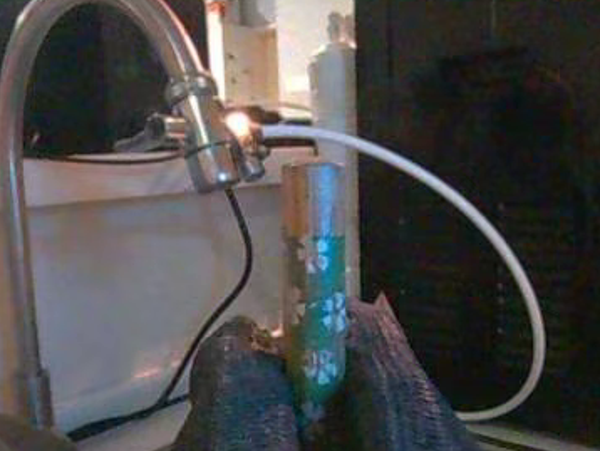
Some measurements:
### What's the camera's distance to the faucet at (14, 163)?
approximately 444 mm

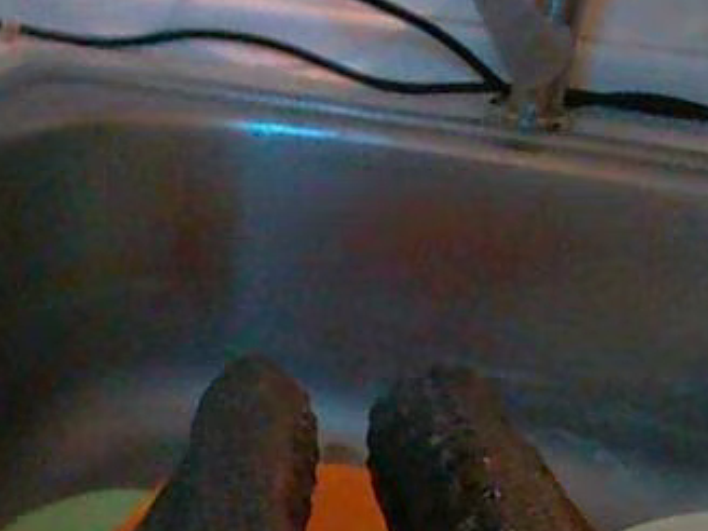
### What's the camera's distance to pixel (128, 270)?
approximately 432 mm

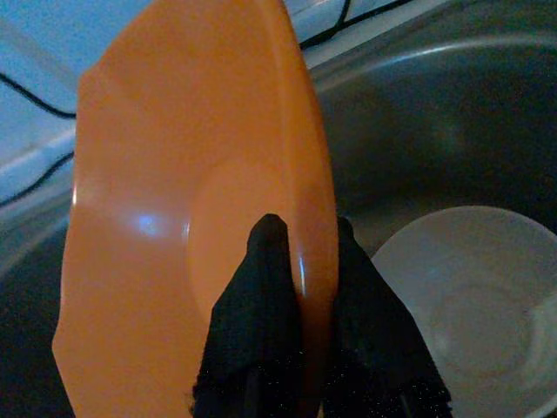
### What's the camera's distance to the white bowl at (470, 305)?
approximately 262 mm

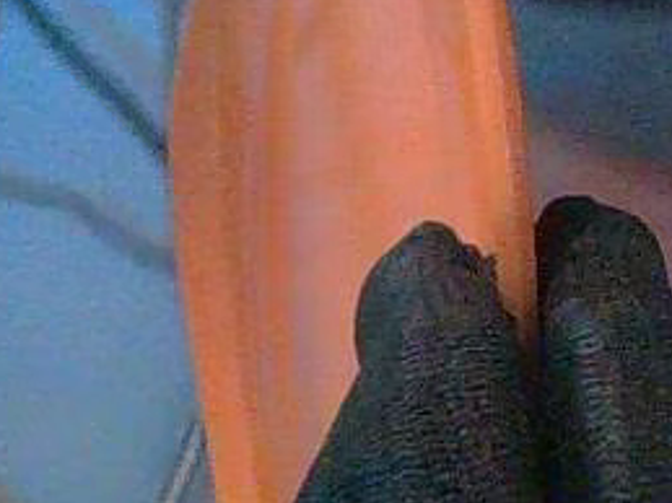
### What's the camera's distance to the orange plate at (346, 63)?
approximately 186 mm

